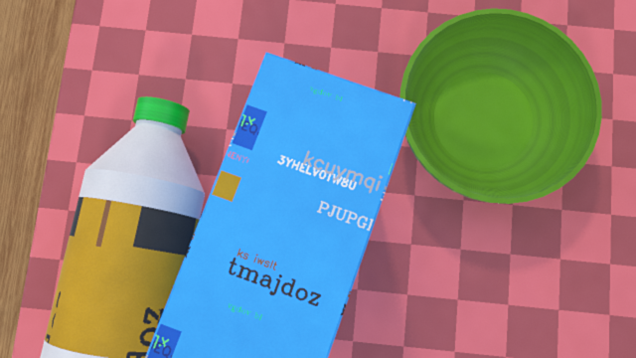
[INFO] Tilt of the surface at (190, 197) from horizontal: 65°
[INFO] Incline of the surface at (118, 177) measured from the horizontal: 7°
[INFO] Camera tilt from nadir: 9°
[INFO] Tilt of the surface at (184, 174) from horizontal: 64°
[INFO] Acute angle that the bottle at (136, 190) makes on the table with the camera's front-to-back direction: 10°
